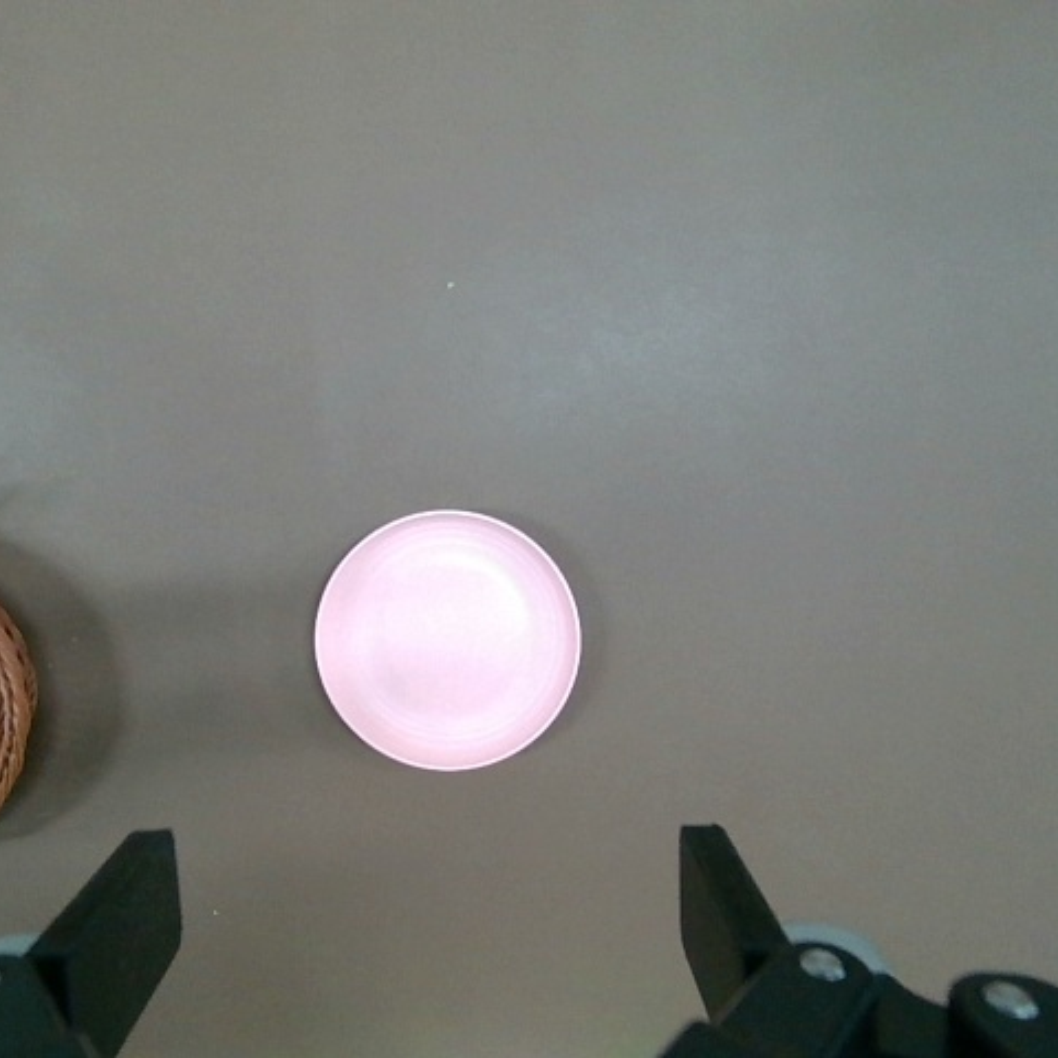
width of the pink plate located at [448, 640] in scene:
20.0 cm
